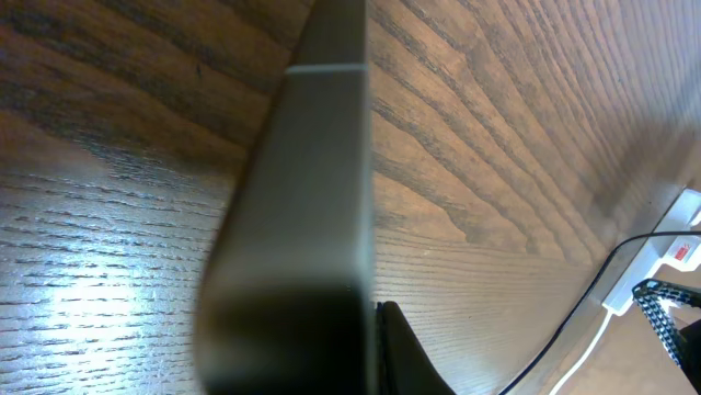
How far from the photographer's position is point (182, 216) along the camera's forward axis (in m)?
0.093

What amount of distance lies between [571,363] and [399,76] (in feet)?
2.311

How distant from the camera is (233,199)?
95 mm

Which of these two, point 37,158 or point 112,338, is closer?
point 37,158

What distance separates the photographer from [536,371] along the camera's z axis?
48.9 cm

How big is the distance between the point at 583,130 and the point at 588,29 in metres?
0.068

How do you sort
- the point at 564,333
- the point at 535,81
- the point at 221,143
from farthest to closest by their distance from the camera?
the point at 564,333
the point at 535,81
the point at 221,143

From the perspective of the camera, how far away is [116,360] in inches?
3.97

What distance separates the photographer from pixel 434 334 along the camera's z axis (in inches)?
8.86

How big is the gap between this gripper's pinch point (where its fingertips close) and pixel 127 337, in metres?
0.063

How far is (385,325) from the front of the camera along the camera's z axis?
73 millimetres

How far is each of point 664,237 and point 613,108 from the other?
15.73 inches

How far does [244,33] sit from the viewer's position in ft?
0.267

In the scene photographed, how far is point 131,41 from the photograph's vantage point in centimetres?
7.0

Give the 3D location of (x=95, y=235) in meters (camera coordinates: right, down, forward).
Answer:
(-0.060, 0.009, 0.083)

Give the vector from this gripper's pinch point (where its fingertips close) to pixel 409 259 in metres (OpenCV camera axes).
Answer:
(0.027, -0.005, 0.072)

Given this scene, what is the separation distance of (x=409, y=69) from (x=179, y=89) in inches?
2.73

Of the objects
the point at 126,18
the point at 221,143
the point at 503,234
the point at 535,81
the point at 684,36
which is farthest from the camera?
the point at 684,36

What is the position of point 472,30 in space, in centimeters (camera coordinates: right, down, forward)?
(4.1, -5.8, 12.3)

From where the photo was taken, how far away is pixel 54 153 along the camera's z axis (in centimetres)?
7.1

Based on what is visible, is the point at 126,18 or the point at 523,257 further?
the point at 523,257

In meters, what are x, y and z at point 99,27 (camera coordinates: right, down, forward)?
(-0.048, -0.032, 0.066)

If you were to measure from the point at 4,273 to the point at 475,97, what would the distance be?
0.493 ft

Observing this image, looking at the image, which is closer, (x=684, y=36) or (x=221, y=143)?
(x=221, y=143)

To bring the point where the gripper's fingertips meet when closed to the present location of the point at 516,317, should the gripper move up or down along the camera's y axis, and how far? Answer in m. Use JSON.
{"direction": "down", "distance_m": 0.072}

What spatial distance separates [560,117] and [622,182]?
18.0 cm

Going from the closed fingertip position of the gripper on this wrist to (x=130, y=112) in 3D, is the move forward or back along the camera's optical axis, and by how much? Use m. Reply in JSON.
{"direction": "back", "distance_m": 0.020}
